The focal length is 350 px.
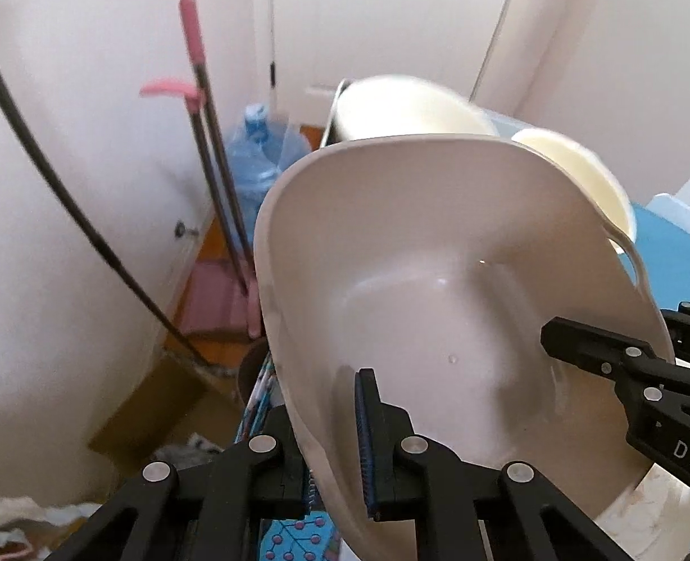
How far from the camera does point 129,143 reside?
0.629 m

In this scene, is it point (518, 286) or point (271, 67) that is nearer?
point (518, 286)

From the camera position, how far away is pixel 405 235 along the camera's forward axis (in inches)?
6.72

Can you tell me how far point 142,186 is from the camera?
0.728 meters

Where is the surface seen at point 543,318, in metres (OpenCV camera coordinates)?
(0.114, 0.020, 0.175)

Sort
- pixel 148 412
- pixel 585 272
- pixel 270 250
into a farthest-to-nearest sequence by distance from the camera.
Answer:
1. pixel 148 412
2. pixel 585 272
3. pixel 270 250

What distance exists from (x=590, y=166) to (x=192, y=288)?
103.3 centimetres

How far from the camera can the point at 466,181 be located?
161 millimetres

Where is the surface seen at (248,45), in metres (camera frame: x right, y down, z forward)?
(-0.321, -0.811, 0.953)

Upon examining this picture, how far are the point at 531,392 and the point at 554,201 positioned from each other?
106mm

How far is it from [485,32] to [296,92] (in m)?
0.701

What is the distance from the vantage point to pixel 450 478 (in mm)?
63

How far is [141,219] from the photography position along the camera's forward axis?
75.7cm

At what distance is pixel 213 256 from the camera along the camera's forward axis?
1085mm

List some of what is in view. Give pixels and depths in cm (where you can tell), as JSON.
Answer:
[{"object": "cardboard box", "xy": [153, 413], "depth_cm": 69.5}, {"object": "water jug", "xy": [259, 154]}, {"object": "beige rectangular baking dish", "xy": [428, 295], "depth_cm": 17.8}, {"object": "patterned cloth", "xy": [293, 559]}]

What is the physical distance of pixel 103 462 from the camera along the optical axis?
0.623 metres

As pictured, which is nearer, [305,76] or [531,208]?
[531,208]

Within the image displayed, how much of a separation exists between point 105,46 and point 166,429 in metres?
0.905
